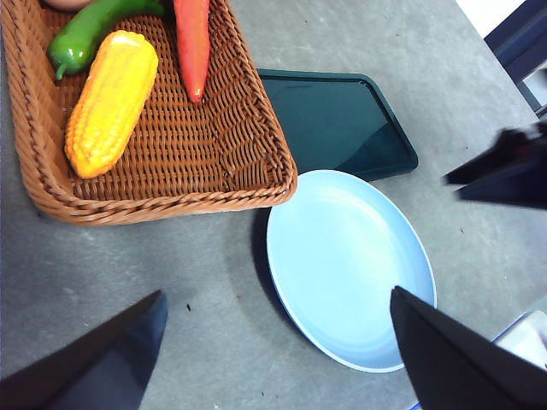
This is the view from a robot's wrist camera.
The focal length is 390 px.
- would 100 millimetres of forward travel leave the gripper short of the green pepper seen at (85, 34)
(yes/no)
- yes
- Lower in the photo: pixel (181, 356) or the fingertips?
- In the photo, pixel (181, 356) appears lower than the fingertips.
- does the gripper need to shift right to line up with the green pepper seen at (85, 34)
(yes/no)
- no
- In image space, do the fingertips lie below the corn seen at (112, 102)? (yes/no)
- Yes.
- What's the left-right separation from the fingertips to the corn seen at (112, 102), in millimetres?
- The sideways correction needed to align the end effector with the corn seen at (112, 102) is 123 millimetres left.
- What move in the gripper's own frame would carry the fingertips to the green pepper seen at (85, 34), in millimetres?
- The fingertips will meet the green pepper seen at (85, 34) after a gripper-frame move of 160 millimetres left, 91 millimetres up and 243 millimetres forward.
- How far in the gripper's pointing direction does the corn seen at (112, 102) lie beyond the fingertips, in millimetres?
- In the pointing direction, the distance still to close between the jaws and the corn seen at (112, 102) is 187 millimetres.
